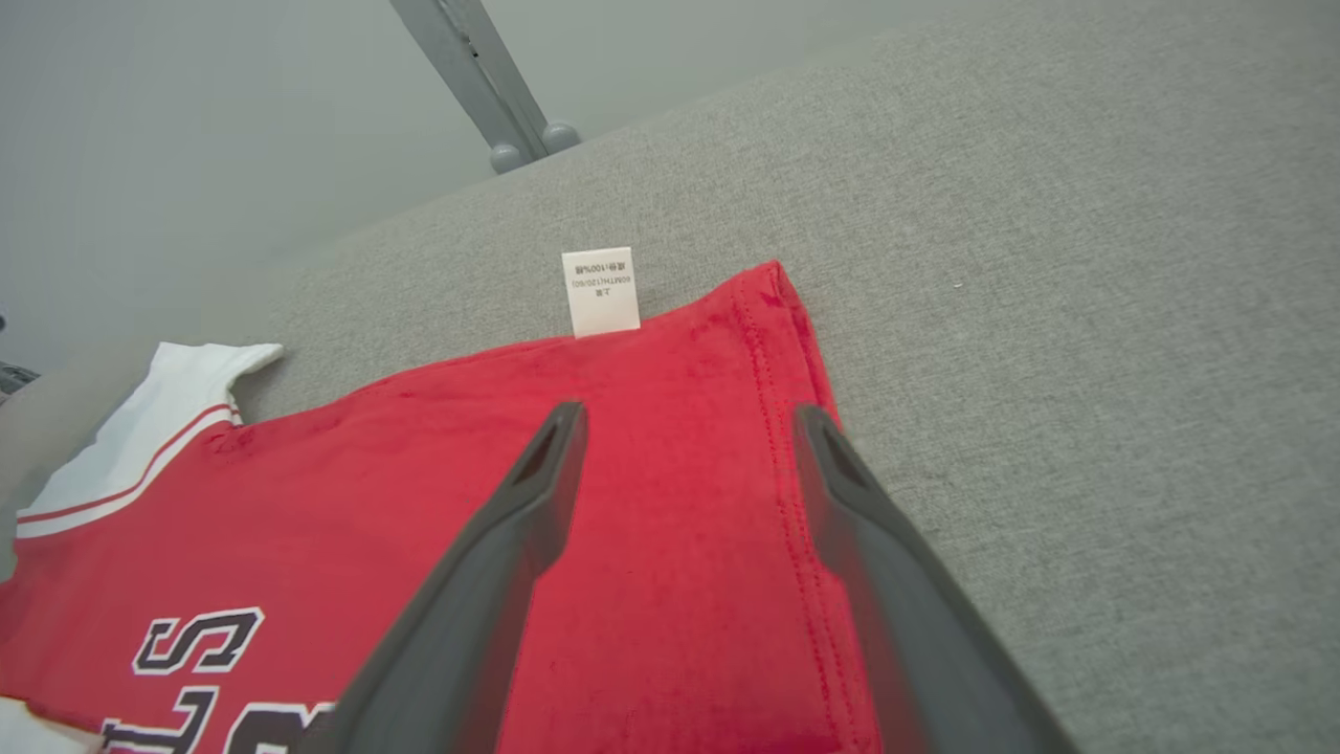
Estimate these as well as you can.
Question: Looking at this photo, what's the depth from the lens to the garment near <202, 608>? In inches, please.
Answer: 7.9 inches

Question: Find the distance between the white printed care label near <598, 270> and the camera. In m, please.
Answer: 0.191 meters

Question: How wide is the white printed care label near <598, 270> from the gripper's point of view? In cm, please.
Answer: 2.5 centimeters

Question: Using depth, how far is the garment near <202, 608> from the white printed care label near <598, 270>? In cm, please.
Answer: 21.0 centimeters

